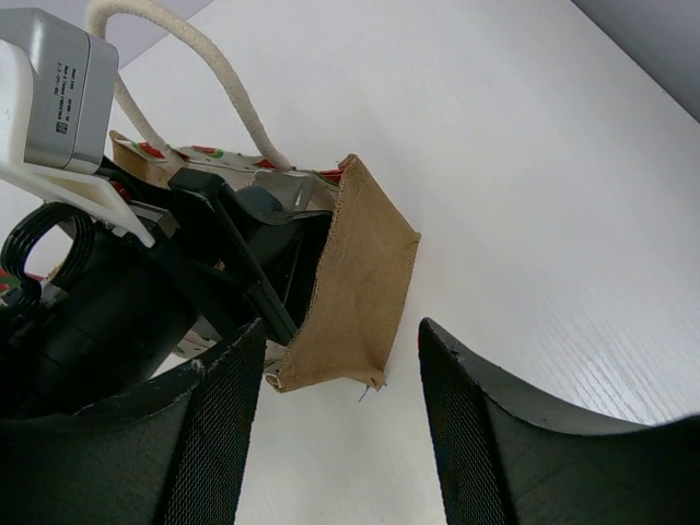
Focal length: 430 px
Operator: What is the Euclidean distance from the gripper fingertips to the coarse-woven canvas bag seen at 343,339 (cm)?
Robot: 14.1
